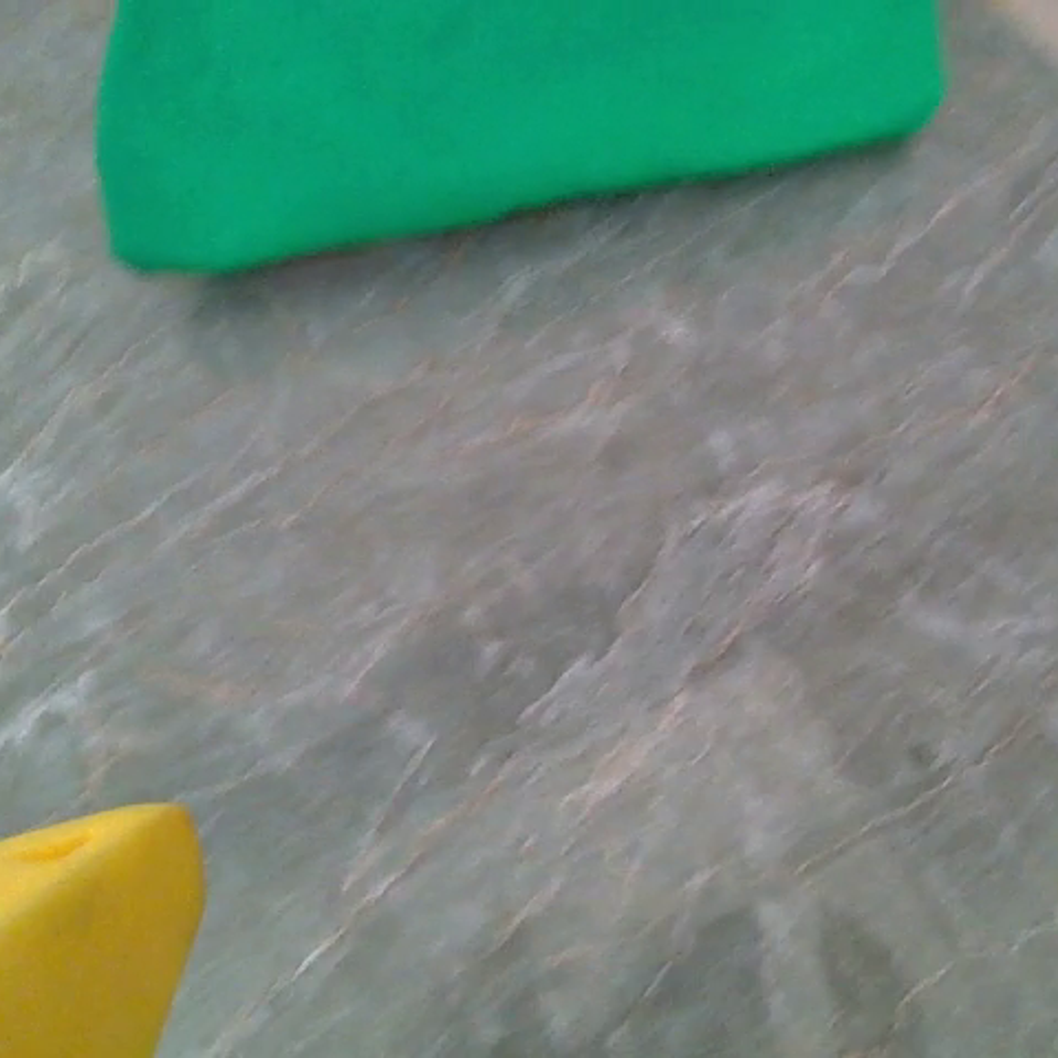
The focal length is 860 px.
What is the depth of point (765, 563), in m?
0.211
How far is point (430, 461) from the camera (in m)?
0.231
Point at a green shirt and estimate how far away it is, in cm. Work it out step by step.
Location: (514, 113)
Edge pixels: (95, 136), (900, 136)
Size in pixels = 900 − 95 = 805 px
Physical size ≈ 23.9 cm
Distance = focal length × physical size ÷ size in pixels = 860 × 23.9 ÷ 805 = 25.5 cm
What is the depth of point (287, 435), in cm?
23.8
